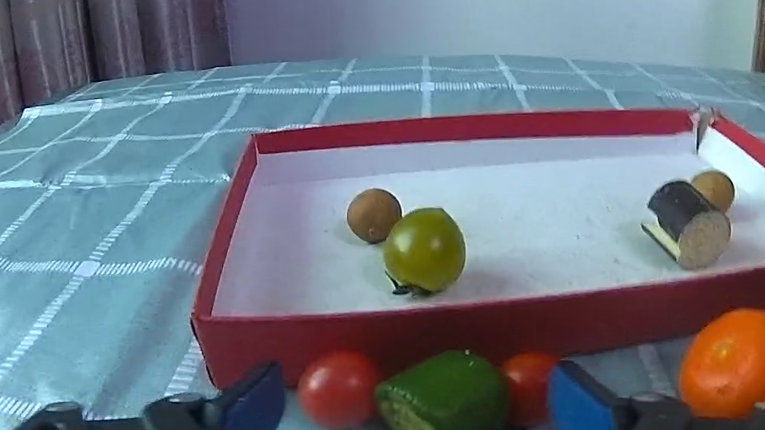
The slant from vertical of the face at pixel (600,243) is 89°.
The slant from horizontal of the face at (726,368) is 50°.
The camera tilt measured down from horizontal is 27°.
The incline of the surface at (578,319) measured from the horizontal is 88°.
